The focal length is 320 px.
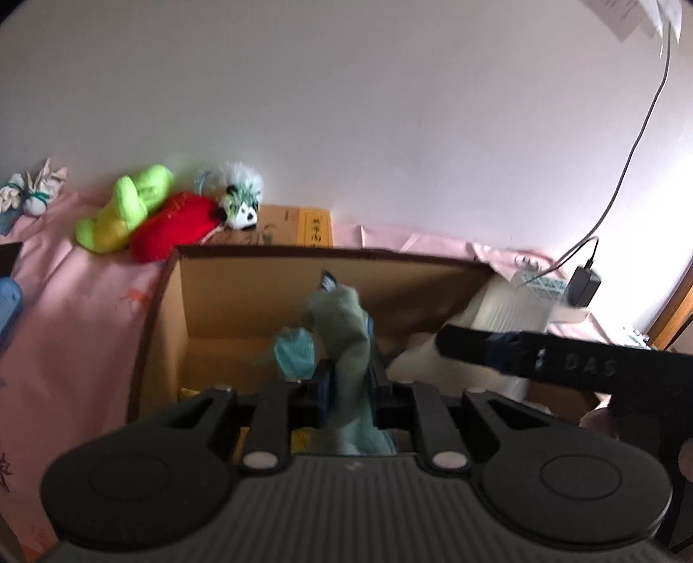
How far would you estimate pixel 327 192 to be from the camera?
55.4cm

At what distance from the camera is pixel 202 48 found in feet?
1.181

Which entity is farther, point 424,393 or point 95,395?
point 95,395

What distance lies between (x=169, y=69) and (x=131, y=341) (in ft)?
1.399

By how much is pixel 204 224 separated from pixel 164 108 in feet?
0.766

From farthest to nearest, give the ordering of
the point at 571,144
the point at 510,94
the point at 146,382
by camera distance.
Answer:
the point at 571,144 → the point at 510,94 → the point at 146,382

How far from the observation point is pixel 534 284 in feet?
1.649

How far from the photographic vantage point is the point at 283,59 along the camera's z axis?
0.401m

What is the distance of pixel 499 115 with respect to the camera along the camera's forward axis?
0.493 meters

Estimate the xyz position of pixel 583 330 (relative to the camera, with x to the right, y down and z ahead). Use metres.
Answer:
(0.415, 0.078, 0.484)

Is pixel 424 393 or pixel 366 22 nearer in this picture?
pixel 424 393

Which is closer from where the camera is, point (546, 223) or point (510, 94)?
point (510, 94)

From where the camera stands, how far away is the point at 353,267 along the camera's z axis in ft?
0.987

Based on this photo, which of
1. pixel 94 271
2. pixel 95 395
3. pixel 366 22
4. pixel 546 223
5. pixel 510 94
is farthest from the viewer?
pixel 546 223

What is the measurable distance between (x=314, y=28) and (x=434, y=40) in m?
0.194

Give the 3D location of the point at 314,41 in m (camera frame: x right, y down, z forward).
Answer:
(-0.066, -0.382, 0.389)

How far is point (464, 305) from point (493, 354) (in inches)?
9.33

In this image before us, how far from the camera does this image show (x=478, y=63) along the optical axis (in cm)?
42.8

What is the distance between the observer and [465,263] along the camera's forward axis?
1.111ft

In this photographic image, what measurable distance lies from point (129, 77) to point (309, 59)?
12.45 inches

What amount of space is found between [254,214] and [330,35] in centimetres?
31.7

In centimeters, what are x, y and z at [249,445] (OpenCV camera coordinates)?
(-2.4, 3.6, 6.4)

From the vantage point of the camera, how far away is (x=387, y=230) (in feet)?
1.974
